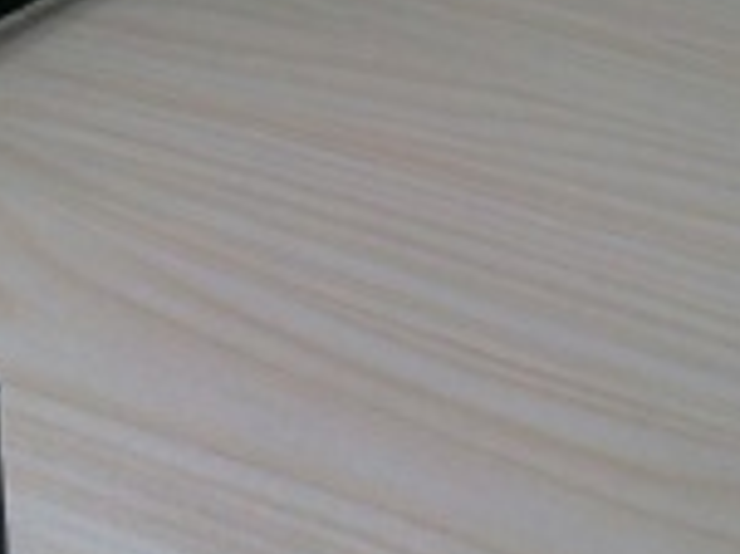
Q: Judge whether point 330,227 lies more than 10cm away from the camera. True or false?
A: true
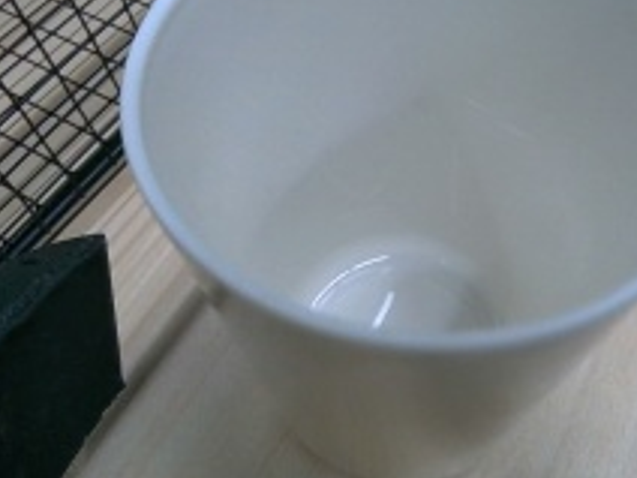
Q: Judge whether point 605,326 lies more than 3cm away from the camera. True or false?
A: true
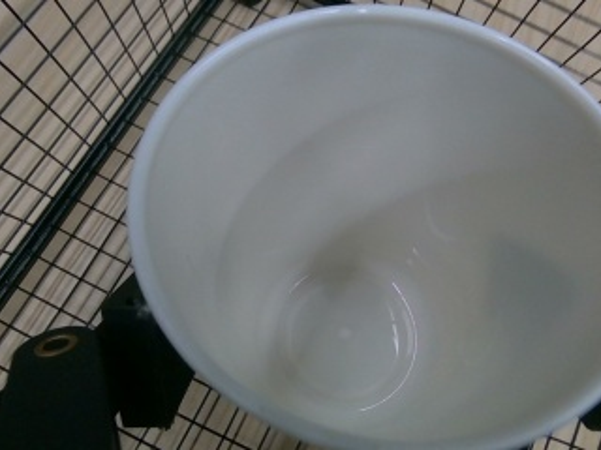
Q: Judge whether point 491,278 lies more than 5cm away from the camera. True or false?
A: true
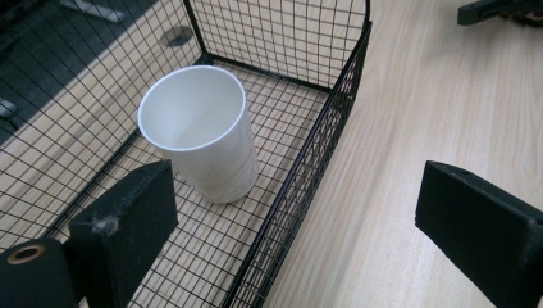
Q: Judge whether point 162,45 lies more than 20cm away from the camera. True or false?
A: true
